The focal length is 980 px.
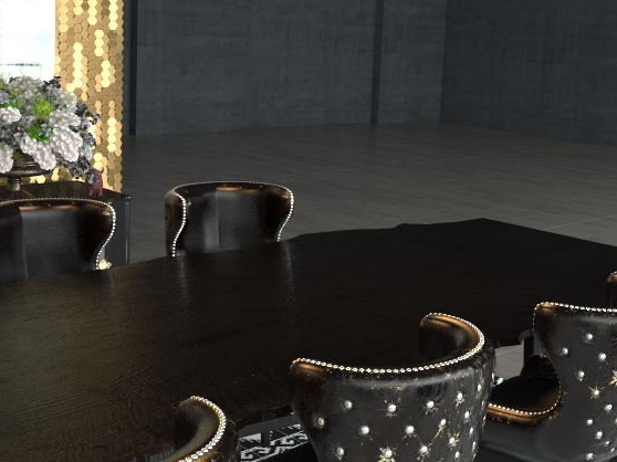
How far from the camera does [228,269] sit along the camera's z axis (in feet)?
10.6

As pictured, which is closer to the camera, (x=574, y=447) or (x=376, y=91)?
(x=574, y=447)

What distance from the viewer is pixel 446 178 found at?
1125 centimetres

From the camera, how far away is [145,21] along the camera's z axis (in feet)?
44.4

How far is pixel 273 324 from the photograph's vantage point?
2667 mm

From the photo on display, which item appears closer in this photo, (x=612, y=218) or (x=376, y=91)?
(x=612, y=218)

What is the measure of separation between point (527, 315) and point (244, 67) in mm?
12608

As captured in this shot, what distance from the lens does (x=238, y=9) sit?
14732 mm

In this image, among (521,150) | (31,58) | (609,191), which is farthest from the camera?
(521,150)

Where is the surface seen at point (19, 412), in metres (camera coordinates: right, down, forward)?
(-0.58, 0.36, 2.05)

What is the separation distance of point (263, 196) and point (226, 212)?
0.16 m

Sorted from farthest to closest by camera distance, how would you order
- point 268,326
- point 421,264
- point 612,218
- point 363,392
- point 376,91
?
point 376,91, point 612,218, point 421,264, point 268,326, point 363,392

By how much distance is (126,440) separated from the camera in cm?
194

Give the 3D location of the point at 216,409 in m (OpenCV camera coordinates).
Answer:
(-0.15, 0.29, 1.65)

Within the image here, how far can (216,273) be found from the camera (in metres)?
3.16

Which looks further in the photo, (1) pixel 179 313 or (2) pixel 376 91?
(2) pixel 376 91

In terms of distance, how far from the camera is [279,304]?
2850mm

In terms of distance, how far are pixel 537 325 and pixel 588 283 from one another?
3.07ft

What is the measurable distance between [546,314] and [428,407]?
60 cm

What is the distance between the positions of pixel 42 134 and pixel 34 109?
6.3 inches

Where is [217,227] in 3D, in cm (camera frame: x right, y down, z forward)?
(-34, -2, 378)

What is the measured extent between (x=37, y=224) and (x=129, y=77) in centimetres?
1079

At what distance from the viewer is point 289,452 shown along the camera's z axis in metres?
2.32
